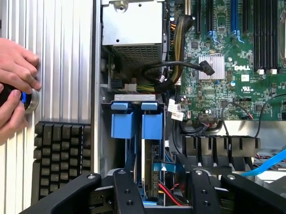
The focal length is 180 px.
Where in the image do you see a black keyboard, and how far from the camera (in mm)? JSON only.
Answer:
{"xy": [62, 155], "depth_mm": 320}

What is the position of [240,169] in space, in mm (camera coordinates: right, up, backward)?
(126, -79, -225)

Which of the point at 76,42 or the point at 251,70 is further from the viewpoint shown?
the point at 76,42

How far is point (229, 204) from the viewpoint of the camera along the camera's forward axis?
0.306ft

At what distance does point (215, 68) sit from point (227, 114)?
0.272 ft

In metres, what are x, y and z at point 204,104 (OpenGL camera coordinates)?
(0.108, 0.008, -0.310)

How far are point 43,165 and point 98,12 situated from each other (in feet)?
0.954

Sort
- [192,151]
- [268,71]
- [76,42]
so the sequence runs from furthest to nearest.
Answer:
[76,42] → [268,71] → [192,151]

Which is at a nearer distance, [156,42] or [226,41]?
[156,42]

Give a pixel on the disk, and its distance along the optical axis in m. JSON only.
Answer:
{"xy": [151, 163], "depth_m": 0.189}

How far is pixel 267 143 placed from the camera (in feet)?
1.011

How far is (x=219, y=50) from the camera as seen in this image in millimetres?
308

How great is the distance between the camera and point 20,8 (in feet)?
1.220

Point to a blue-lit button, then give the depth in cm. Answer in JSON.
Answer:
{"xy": [24, 97], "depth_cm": 33.7}

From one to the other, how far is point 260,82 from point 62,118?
1.243 ft

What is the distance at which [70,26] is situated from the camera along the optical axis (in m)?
0.361

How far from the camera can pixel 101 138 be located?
18.9 cm

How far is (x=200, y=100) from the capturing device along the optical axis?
31.0 cm

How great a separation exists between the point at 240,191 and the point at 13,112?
0.374 metres

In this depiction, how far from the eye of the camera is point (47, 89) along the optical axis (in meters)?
0.364
